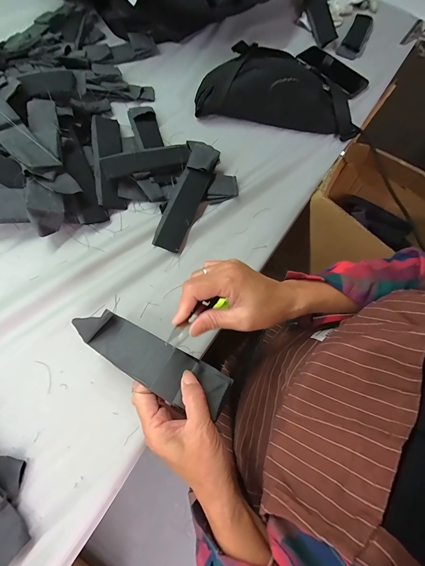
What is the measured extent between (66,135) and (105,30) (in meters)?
0.371

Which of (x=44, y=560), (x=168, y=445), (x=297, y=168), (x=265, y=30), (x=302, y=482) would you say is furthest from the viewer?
(x=265, y=30)

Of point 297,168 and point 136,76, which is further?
point 136,76

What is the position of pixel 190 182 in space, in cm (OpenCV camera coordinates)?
(-3.6, -16.5, 42.8)

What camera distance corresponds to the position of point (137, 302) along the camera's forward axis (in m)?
0.380

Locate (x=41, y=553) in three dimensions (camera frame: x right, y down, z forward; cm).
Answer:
(-17.8, 28.2, 27.2)

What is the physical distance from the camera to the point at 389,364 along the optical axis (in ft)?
0.627

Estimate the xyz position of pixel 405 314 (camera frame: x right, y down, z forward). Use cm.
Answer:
(16.5, 2.7, 22.3)

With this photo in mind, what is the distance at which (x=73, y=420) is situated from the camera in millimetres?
320

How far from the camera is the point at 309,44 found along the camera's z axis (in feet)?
2.034

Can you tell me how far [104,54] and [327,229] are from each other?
0.584 metres

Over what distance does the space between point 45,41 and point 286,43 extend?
531 mm

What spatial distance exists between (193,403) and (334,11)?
886mm

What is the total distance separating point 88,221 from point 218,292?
26.9cm

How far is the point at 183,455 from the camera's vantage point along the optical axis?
0.222 m

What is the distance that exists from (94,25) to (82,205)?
0.500 meters

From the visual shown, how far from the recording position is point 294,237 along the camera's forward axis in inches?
22.26

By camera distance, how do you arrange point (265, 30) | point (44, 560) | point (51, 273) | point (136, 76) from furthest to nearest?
point (265, 30)
point (136, 76)
point (51, 273)
point (44, 560)

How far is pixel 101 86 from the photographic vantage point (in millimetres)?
502

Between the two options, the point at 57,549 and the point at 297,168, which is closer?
the point at 57,549

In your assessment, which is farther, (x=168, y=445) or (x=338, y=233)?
(x=338, y=233)

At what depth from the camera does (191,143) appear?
0.460 meters

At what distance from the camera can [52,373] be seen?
337 mm
